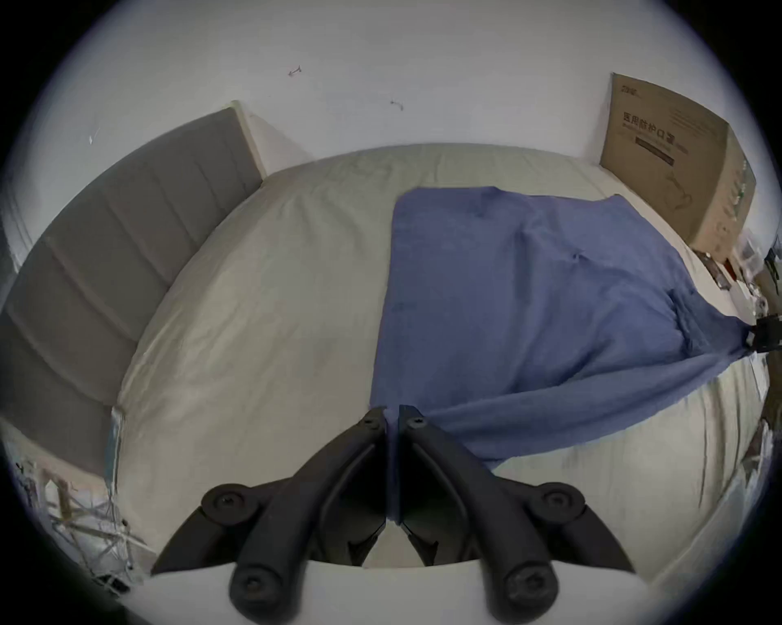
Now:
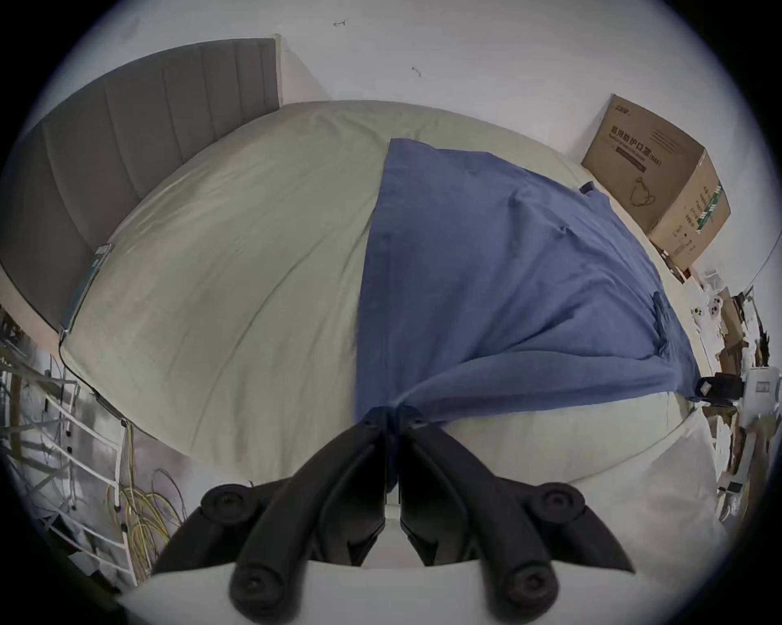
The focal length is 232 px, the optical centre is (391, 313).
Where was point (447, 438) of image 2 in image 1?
on the gripper
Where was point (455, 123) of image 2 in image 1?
[458, 164]
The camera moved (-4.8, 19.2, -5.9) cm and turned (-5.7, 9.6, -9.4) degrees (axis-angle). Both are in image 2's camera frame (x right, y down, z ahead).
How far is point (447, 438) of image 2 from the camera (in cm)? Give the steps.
Match in image 1: it moves with the camera, so can't triangulate
Estimated depth ≈ 7.8 cm
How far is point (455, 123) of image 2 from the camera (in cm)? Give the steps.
Match in image 1: (458, 164)
Lens distortion: too large to triangulate
Estimated depth ≈ 56.0 cm
